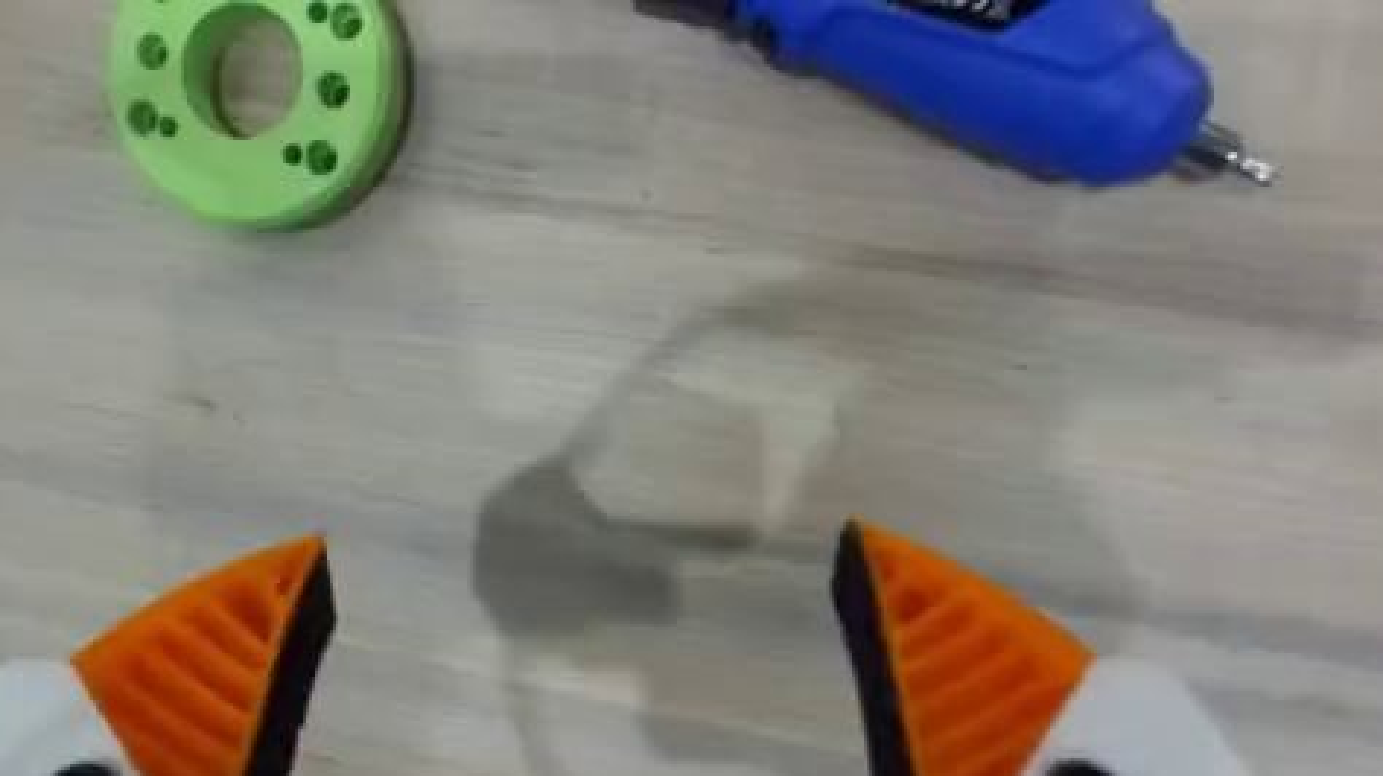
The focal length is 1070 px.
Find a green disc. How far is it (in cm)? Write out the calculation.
Position in the image: (275, 179)
Endpoints: (112, 113), (404, 113)
Apparent size = 404 - 112 = 292 px
Physical size ~ 8.9 cm
Distance from the camera = focal length * physical size / apparent size = 1070 * 8.9 / 292 = 32.6 cm
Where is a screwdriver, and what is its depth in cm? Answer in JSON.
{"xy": [1057, 83], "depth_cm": 26.2}
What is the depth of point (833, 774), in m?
0.334
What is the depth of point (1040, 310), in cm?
30.4
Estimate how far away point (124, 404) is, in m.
0.358
